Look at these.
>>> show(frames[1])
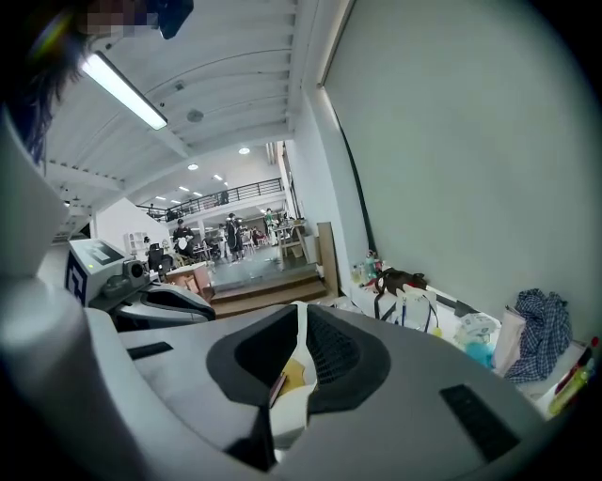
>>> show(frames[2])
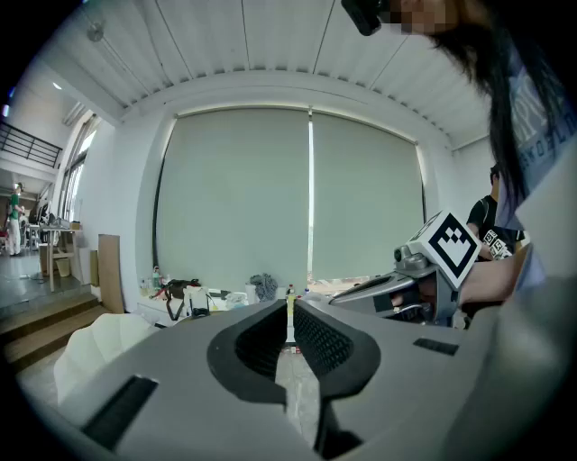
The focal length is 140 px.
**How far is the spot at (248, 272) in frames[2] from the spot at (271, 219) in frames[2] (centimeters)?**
55 centimetres.

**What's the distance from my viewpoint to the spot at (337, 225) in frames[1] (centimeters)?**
141 centimetres.

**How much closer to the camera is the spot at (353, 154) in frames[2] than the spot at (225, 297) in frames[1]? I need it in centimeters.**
68 centimetres.

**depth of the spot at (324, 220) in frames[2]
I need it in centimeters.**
130 centimetres.

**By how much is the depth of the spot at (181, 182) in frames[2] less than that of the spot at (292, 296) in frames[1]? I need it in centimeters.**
72 centimetres.

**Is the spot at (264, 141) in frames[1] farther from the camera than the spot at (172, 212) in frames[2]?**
Yes.

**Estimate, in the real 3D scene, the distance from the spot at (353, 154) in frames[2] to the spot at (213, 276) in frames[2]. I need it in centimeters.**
201 centimetres.

